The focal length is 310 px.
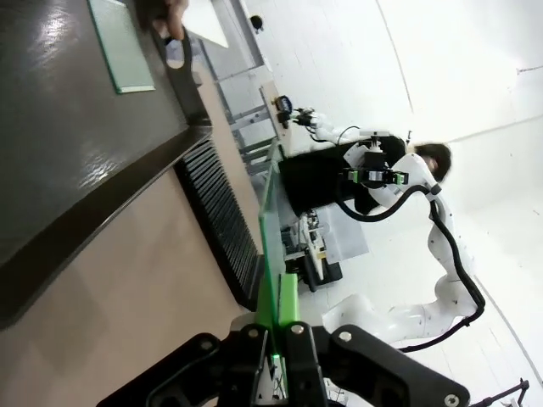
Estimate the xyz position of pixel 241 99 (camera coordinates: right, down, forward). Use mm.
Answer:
(-481, -1583, 3862)

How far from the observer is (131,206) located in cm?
34.8

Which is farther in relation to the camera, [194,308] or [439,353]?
[439,353]

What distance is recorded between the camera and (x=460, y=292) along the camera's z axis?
2.454ft

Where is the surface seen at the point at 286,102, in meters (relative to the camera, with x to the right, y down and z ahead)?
(0.088, -1.138, 2.858)

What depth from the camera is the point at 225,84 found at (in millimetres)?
3781

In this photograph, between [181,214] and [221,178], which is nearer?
[181,214]

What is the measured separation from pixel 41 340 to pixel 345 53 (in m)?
4.299

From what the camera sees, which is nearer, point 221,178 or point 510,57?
point 221,178

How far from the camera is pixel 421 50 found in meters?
3.460

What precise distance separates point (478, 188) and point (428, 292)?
2.100 meters

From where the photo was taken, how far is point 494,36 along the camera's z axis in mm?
3083

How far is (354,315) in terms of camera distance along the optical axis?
861 mm

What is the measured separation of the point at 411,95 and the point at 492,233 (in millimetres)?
2377

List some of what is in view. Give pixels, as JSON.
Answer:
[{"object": "board", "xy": [269, 230]}]

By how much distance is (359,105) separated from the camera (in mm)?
3954

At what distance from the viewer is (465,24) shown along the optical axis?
3.121 m

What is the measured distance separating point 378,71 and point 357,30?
0.633 metres
